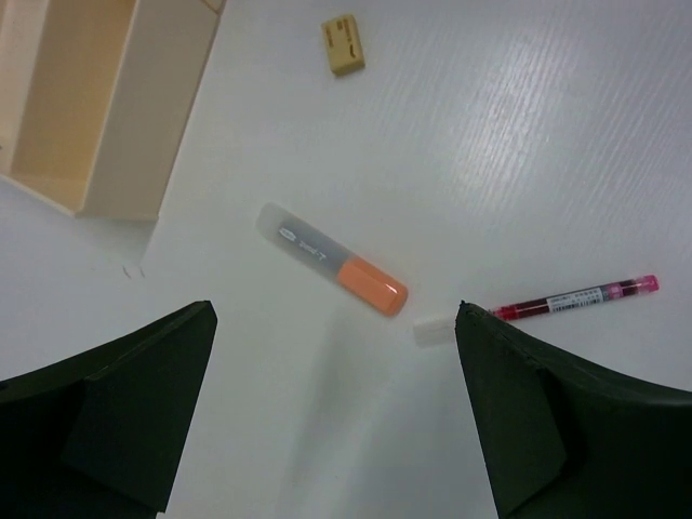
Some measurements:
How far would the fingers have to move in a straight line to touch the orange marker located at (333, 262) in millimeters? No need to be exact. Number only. 148
